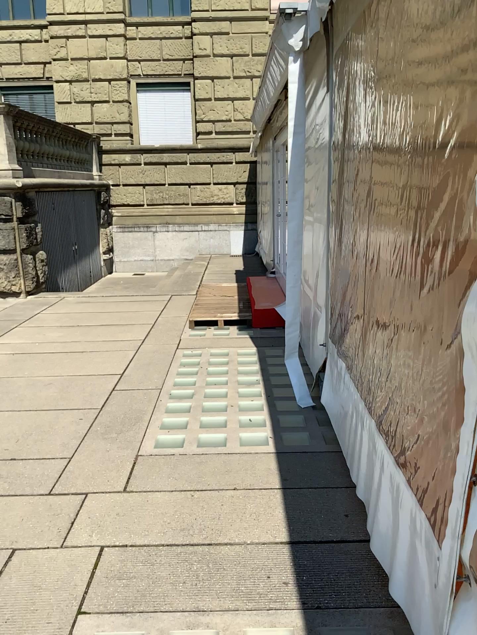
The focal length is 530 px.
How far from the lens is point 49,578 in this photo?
220 centimetres

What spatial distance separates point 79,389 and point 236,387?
1287mm

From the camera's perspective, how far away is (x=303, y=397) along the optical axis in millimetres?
4082

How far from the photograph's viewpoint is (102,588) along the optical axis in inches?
83.8

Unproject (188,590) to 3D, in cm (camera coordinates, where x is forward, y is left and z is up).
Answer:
(210, 19, -112)

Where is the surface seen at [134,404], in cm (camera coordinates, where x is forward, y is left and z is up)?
(403, 79, -72)

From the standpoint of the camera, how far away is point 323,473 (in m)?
2.98

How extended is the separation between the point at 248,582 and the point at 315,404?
6.28 feet

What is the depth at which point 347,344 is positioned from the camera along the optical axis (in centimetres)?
313

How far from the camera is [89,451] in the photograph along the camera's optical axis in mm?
3293

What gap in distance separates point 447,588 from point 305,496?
139 cm

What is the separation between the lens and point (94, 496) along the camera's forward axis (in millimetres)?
2807

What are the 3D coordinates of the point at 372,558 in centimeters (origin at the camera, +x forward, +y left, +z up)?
(228, -58, -107)

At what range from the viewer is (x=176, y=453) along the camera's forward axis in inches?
128

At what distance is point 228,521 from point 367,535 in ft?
2.14

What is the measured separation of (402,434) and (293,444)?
1393 millimetres

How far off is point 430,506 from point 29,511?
193 cm

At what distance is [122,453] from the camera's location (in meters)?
3.25
